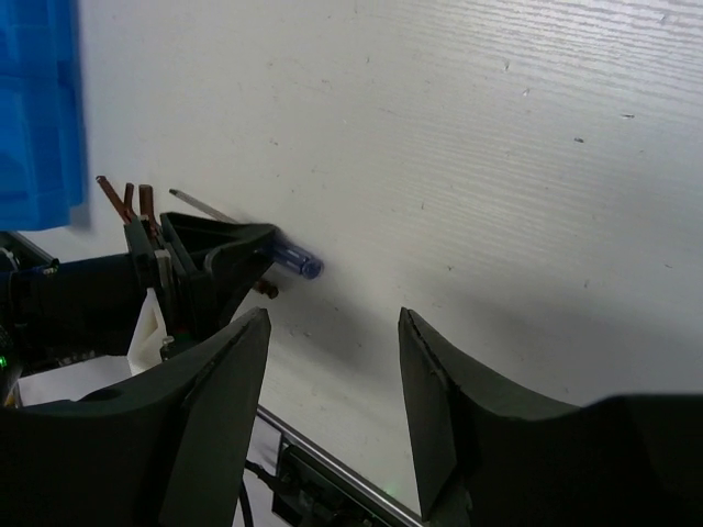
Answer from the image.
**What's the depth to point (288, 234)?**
Approximately 13.0in.

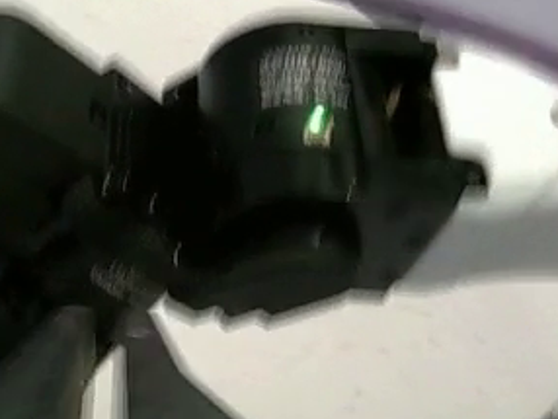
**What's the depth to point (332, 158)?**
Approximately 8.3in.

